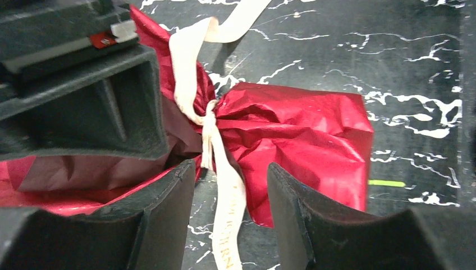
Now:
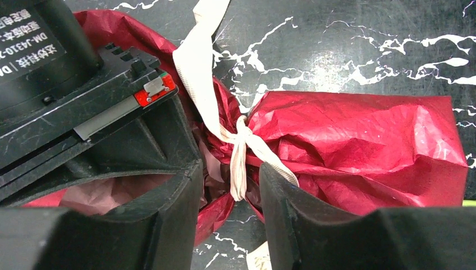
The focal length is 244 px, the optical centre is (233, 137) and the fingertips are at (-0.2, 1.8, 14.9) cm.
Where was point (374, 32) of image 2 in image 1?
[362, 83]
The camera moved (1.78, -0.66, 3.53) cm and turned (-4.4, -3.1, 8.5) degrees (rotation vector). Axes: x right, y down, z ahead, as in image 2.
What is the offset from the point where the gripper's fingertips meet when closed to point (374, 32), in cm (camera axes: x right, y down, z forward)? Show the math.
Match in image 1: (362, 83)
Lens distortion: small
Without the rotation = (362, 83) rotated by (4.4, 3.1, -8.5) degrees = (371, 40)
Disparity in y = 40 - 32 = 8 px, too small to triangulate
Depth by eye: about 19.3 cm
Right of the camera: about 11.3 cm
Down from the camera: about -8.4 cm
From the fingertips = (right, down, depth) - fingertips = (11.3, -8.4, 19.3) - (-0.2, 1.8, 14.9) = (11.5, -10.2, 4.4) cm
Between the fingers? no
